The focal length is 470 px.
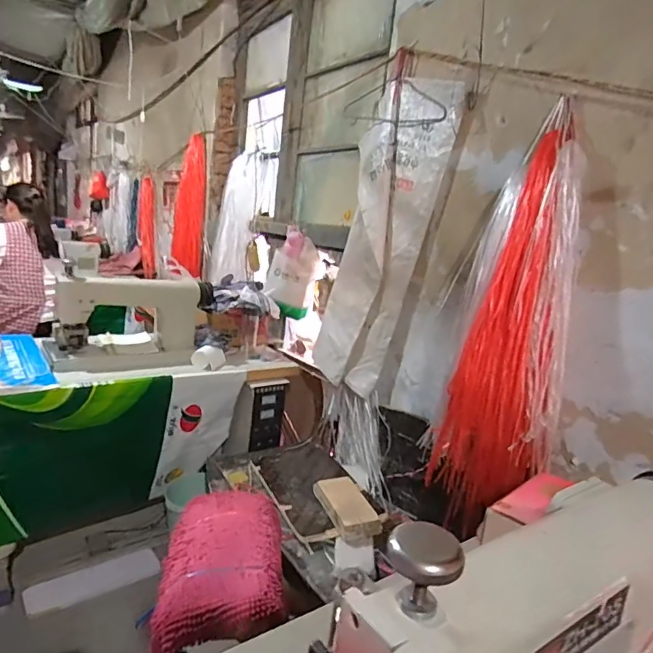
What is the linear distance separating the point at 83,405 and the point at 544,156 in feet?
4.46

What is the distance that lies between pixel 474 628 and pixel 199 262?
2432 millimetres

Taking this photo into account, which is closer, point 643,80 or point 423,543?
point 423,543

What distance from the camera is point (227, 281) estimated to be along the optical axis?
73.69 inches

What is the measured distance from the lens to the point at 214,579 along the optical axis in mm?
895

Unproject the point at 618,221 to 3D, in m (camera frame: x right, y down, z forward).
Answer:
(0.617, -0.222, 0.991)

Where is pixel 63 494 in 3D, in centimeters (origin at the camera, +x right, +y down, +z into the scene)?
(-79.4, 50.7, 141.8)

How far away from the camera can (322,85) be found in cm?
187.7

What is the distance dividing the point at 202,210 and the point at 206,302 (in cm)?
102.2

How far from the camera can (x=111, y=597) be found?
1.46 m

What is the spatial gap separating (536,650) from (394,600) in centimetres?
11.8

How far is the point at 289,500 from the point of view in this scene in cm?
138.8

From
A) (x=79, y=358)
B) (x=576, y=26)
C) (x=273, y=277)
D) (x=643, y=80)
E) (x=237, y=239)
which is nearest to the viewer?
(x=643, y=80)

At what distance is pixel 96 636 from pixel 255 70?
2.41m

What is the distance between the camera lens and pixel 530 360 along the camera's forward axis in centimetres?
104.6

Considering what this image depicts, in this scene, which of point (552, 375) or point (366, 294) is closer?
point (552, 375)

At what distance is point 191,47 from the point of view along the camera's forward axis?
2.47 metres

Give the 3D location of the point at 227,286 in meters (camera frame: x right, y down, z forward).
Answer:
(-0.382, -0.155, 1.818)

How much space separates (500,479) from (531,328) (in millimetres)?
352

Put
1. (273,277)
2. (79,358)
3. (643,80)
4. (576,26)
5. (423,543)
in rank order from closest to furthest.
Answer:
(423,543) < (643,80) < (576,26) < (79,358) < (273,277)

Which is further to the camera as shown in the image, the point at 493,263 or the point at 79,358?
the point at 79,358

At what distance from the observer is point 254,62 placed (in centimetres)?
235.3

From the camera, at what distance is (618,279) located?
3.298ft
